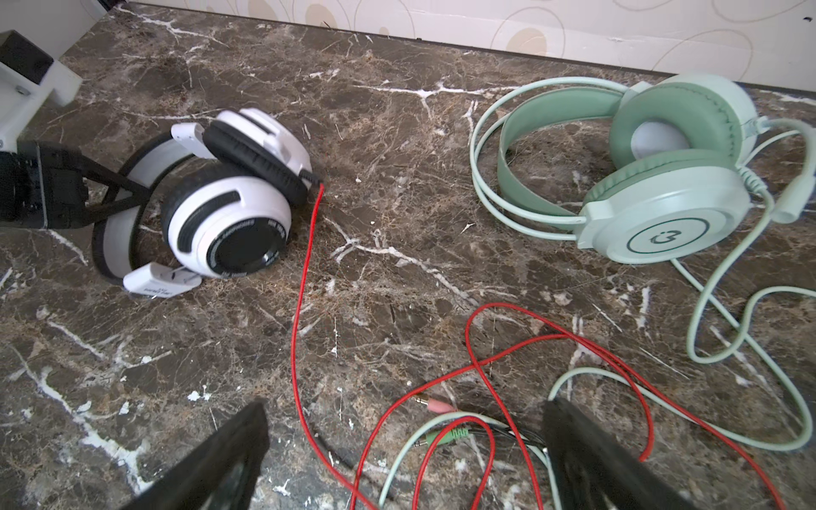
Operator: If I'm looking into the lens and want the mint-green headphones at column 672, row 200 moved next to the white headset at column 225, row 211, do I move it to my right or left?
A) right
B) left
Robot: A
Operator: If the white headset at column 225, row 211 tows the pink plug at column 437, row 406 behind it, which way is the pair heading in the image, right or left?
A) right
B) left
Robot: B
Operator: Which appears later when sweeping across the photo from left to right, the pink plug at column 437, row 406 or the mint-green headphones at column 672, row 200?
A) the pink plug
B) the mint-green headphones
Robot: B
